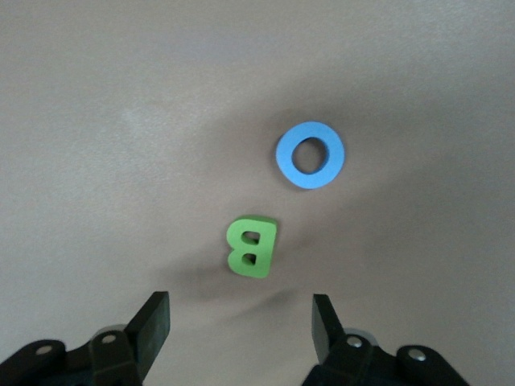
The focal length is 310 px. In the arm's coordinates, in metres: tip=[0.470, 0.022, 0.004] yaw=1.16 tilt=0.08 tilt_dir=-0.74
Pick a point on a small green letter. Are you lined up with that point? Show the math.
Small green letter: at (249, 259)
Going straight down, the gripper lands at: (242, 302)
Offset right in the image ≈ 0.005 m
Offset up in the image ≈ 0.026 m
Image right, in the arm's axes = (cos(yaw), sin(yaw)) = (cos(1.16), sin(1.16)) = (0.399, 0.917)
Image up, in the arm's axes = (-sin(yaw), cos(yaw)) = (-0.917, 0.399)
Move = offset right * image right + offset up * image up = 0.005 * (0.399, 0.917) + 0.026 * (-0.917, 0.399) = (-0.022, 0.015) m
New position = tip + move = (0.470, 0.022) + (-0.022, 0.015) = (0.448, 0.037) m
Distance to move = sqrt((-0.022)^2 + 0.015^2) = 0.027 m
Lined up (within 0.02 m)? 0.027 >= 0.02, so no
